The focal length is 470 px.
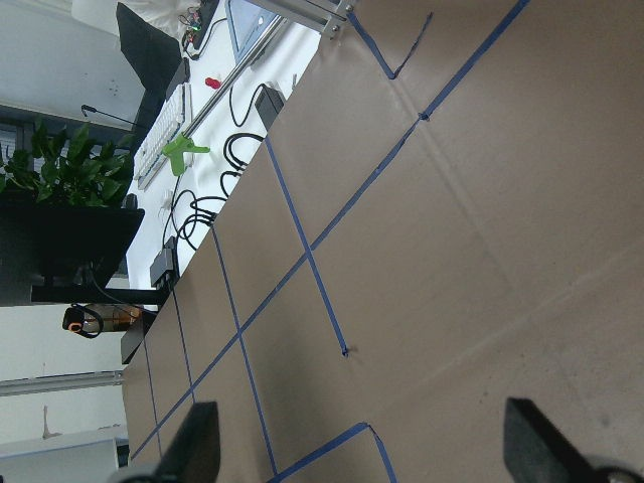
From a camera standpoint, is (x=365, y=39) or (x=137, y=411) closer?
(x=365, y=39)

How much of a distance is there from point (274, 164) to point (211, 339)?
0.368m

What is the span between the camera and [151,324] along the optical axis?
122.1 cm

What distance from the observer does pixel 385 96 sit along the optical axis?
1.828ft

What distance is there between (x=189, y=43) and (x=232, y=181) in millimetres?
574

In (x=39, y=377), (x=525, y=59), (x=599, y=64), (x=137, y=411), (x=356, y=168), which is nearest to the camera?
(x=599, y=64)

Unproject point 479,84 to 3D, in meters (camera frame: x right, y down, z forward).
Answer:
(0.151, -0.153, 0.455)

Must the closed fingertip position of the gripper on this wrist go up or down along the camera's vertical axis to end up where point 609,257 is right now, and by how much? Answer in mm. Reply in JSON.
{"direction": "up", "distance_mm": 46}

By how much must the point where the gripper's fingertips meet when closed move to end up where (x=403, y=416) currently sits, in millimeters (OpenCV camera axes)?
(73, 131, 345)

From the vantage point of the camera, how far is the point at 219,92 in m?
0.960

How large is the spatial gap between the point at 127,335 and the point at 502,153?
1221mm

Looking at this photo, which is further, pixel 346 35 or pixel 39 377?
pixel 39 377

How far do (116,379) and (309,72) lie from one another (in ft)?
3.803

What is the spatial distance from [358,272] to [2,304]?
1080 mm

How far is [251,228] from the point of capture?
0.799 metres

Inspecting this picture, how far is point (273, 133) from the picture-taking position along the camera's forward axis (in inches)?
29.89

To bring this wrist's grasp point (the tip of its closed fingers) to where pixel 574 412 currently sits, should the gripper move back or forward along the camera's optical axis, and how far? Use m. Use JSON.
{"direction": "forward", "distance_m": 0.206}

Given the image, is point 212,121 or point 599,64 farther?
point 212,121

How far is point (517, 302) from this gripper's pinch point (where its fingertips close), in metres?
0.295

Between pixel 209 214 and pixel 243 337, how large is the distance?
35.6 cm

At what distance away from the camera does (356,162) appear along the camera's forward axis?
59.1 cm

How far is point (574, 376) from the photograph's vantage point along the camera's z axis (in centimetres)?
36.8

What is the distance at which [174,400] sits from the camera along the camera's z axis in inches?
40.34

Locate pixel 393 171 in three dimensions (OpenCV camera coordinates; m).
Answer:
(0.080, -0.080, 0.538)

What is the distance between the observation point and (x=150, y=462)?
1.123m

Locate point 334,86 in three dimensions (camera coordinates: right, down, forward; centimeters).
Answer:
(1.4, -21.2, 63.9)

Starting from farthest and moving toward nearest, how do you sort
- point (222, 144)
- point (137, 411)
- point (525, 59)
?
1. point (137, 411)
2. point (222, 144)
3. point (525, 59)
